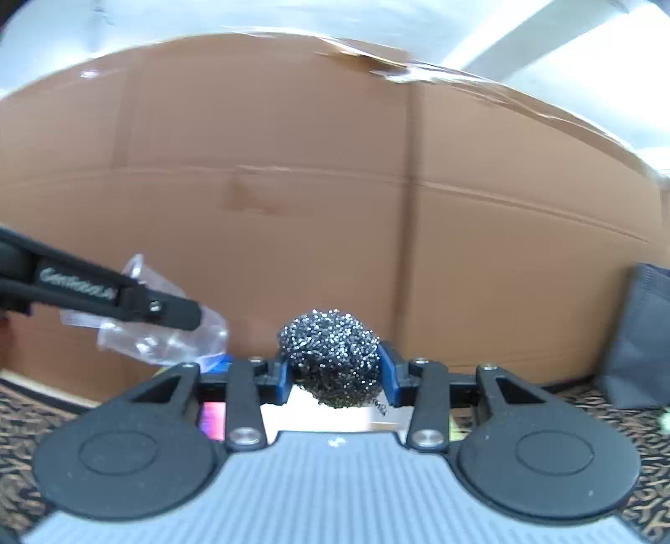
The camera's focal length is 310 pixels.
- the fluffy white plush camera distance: not visible
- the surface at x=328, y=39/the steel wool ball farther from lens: the surface at x=328, y=39
